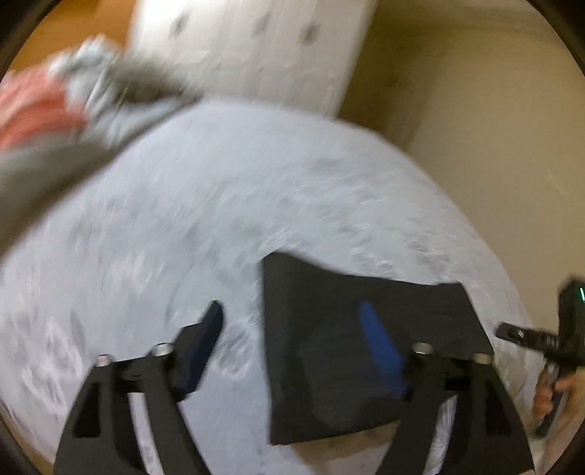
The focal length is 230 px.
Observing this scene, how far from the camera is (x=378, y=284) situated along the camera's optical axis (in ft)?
0.990

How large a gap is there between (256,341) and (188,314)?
8.1 cm

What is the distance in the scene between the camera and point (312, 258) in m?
0.340

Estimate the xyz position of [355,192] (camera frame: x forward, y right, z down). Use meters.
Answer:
(0.552, 0.156, -0.134)

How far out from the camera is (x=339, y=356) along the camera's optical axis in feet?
0.712

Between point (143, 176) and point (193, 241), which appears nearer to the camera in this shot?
point (193, 241)

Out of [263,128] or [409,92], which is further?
[409,92]

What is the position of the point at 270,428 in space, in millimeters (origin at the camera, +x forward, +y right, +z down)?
(159, -21, 168)

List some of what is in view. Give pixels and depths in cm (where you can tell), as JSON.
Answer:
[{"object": "dark grey pants", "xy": [351, 329], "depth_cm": 24.3}, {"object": "beige wall", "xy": [475, 128]}, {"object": "pale butterfly-print bedspread", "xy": [219, 204], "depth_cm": 38.4}]

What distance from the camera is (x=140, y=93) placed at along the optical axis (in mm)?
736

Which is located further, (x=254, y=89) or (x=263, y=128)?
(x=254, y=89)

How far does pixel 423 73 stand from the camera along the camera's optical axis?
220.8 centimetres

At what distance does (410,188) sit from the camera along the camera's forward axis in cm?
72.0

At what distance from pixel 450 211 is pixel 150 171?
0.953 metres

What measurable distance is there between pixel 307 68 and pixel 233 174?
75.82 inches

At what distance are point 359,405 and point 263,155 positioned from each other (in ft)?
1.985

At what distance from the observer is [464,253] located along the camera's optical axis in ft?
1.605

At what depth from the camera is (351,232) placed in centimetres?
41.3
